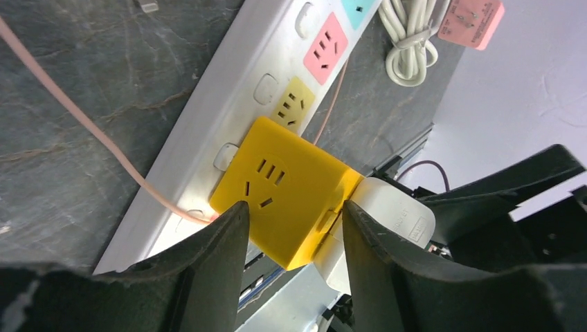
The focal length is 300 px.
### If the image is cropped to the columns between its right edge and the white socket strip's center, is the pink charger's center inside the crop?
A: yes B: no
A

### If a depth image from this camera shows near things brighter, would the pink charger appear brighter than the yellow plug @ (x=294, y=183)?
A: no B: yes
A

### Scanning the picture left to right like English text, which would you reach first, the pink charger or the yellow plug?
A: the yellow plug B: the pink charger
A

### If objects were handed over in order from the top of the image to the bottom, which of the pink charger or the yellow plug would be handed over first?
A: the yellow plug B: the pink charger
B

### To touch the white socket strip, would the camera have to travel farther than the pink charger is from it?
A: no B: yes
A

